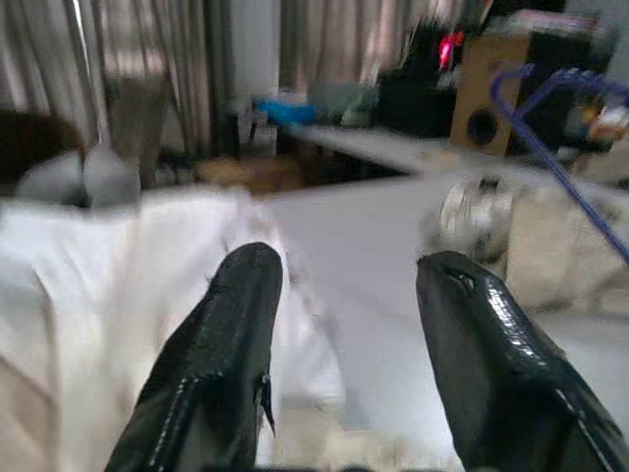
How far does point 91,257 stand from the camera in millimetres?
282

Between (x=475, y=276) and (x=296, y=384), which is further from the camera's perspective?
(x=296, y=384)

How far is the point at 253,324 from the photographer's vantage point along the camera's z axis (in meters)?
0.069

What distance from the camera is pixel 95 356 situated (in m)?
0.231

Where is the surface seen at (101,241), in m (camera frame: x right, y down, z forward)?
(-0.161, 0.005, 0.297)

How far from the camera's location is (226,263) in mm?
90

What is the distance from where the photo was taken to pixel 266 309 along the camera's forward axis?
8.1cm

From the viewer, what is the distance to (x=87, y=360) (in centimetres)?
22.8

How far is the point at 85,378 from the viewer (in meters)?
0.221

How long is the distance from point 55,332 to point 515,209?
46.5cm

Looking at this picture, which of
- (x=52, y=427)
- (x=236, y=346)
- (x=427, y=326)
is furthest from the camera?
(x=52, y=427)

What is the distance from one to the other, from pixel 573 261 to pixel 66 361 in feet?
1.583

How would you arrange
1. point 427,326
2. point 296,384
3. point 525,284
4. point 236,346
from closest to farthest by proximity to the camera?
1. point 236,346
2. point 427,326
3. point 296,384
4. point 525,284

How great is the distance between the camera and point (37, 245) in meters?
0.270

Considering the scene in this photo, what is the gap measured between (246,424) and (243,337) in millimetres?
16

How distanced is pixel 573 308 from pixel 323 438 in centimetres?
37.2

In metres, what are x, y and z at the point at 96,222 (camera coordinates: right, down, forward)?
(-0.172, -0.009, 0.310)

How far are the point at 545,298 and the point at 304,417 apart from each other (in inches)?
12.86

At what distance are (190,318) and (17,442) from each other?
0.177 m

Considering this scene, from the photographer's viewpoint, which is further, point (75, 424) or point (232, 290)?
point (75, 424)

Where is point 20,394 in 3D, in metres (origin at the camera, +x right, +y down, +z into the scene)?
(-0.148, 0.079, 0.198)

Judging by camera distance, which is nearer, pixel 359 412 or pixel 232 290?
pixel 232 290

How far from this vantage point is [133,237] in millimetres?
311
